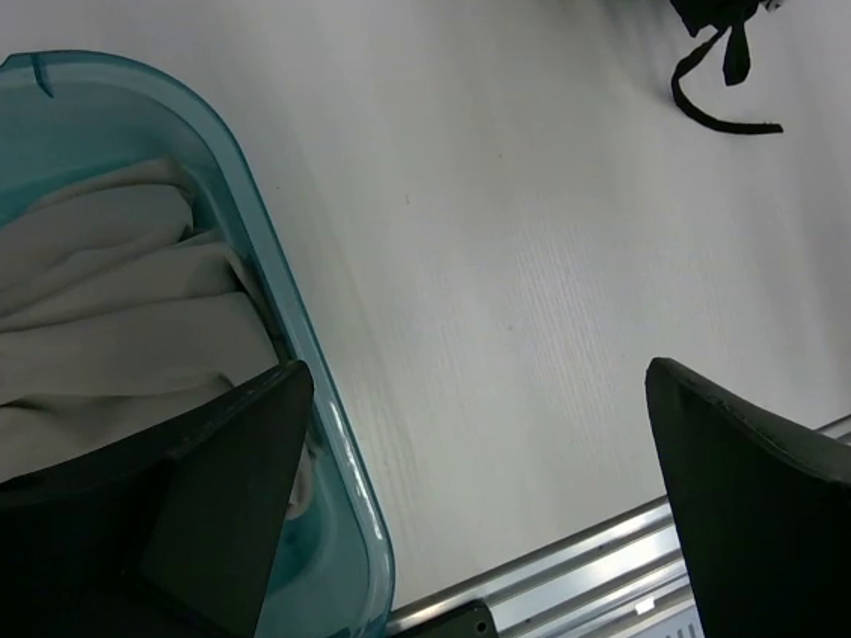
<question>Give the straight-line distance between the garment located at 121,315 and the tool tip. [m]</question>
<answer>Around 0.222 metres</answer>
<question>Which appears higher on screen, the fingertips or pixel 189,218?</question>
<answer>Pixel 189,218</answer>
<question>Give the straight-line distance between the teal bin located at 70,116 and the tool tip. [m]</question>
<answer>Around 0.289 metres</answer>
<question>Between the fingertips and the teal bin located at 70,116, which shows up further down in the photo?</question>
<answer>The fingertips</answer>
